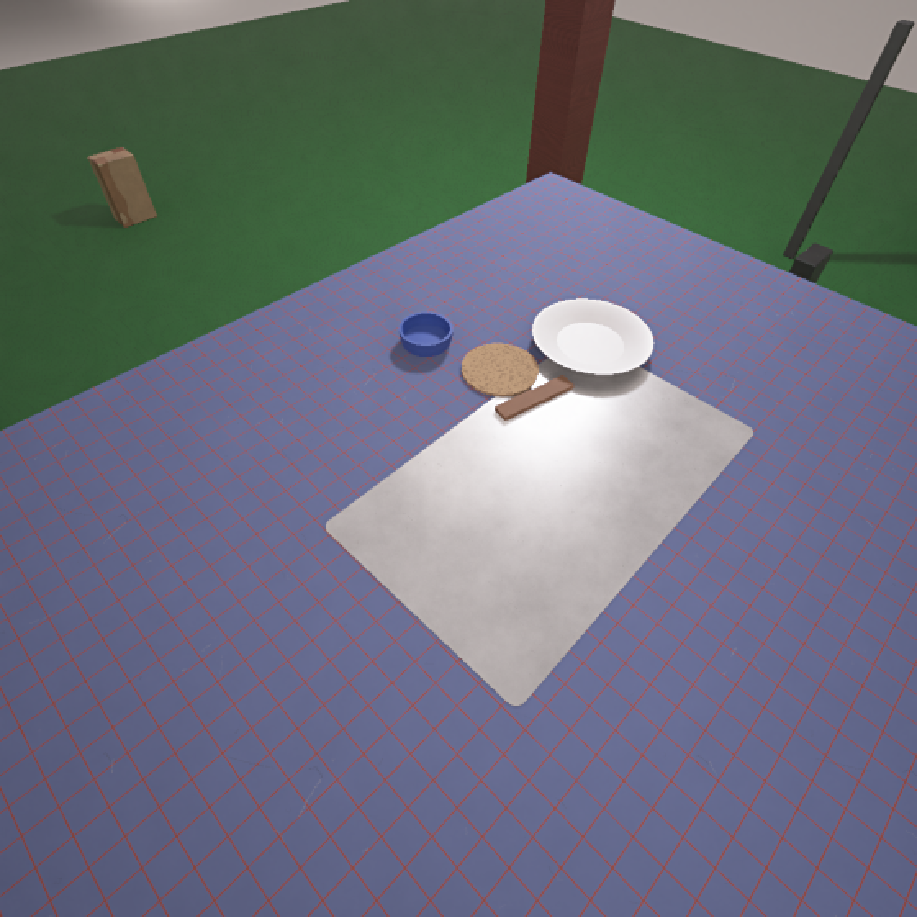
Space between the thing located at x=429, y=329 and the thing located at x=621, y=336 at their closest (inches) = 4
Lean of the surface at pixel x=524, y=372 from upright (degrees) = 90
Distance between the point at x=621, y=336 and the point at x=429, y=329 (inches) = 11
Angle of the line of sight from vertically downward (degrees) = 40
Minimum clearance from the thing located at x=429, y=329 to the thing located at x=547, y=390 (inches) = 5
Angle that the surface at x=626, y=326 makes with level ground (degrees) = 24
